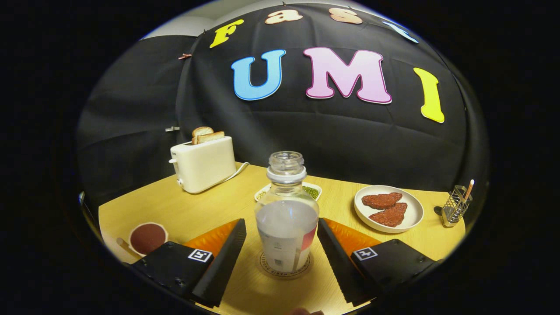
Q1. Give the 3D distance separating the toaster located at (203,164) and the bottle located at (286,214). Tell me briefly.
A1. Roughly 0.371 m.

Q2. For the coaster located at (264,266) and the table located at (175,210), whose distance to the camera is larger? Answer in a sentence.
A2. It would be the table.

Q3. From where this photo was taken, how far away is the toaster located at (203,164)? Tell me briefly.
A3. Roughly 0.385 m.

